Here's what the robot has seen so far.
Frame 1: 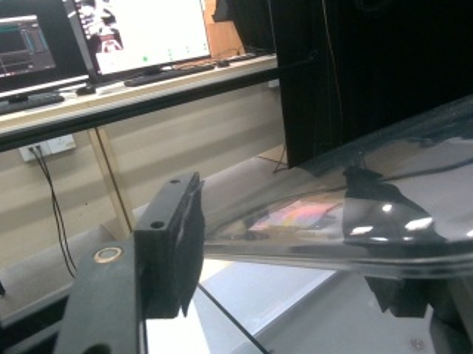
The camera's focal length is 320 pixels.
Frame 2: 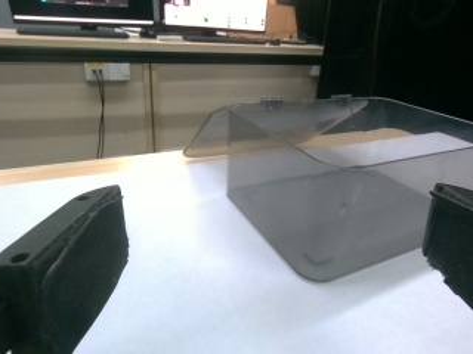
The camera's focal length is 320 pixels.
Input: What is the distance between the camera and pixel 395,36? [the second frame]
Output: Approximately 134 cm.
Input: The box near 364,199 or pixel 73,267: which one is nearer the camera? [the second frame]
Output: Pixel 73,267, it seems.
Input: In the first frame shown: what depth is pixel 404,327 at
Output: It's roughly 22 cm from the lens.
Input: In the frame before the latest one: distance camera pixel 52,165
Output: Roughly 116 cm.
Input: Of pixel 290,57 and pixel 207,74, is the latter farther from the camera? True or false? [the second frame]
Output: true
